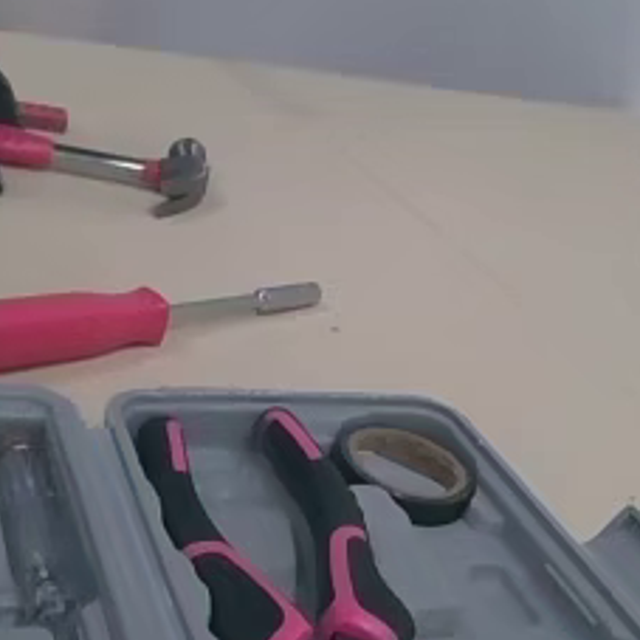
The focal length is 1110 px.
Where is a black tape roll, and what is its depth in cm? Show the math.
Pixel: (367, 446)
Endpoints: (347, 428), (466, 509)
Size in pixels = √((466 - 347)² + (509 - 428)²) = 144 px
Actual size ≈ 4.5 cm
Depth = focal length · actual size / size in pixels = 1110 · 4.5 / 144 = 34.7 cm
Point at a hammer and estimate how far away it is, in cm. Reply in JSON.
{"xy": [179, 176], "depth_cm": 52.1}
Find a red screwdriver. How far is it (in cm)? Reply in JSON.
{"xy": [29, 331], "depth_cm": 35.8}
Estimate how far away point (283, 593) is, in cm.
26.2
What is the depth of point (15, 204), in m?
0.47
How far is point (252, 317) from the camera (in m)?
0.43
